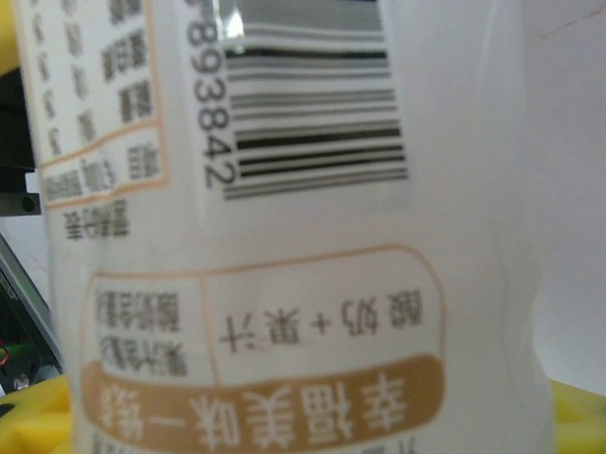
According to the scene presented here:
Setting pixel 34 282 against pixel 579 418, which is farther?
pixel 34 282

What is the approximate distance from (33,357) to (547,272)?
0.397 meters

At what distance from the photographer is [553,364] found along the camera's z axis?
15.3 centimetres

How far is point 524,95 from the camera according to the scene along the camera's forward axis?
6.27 inches

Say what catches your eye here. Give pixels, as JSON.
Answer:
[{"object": "milky bottle", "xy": [307, 288]}]

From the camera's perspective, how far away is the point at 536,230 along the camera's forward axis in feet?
0.513

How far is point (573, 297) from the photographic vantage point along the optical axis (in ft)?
0.492

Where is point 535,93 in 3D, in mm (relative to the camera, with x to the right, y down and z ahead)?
(96, -55, 158)

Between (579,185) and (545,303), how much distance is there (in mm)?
49

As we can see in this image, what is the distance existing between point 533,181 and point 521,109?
30mm

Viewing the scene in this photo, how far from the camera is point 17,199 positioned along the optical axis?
147mm

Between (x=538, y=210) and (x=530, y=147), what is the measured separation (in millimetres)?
26

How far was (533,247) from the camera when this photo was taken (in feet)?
0.507

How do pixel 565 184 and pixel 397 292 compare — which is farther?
pixel 565 184

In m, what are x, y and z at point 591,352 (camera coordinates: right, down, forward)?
(0.111, 0.048, 0.147)

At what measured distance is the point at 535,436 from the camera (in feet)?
0.187

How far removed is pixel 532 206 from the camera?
157mm

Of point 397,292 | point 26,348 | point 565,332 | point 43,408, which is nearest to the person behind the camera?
point 397,292
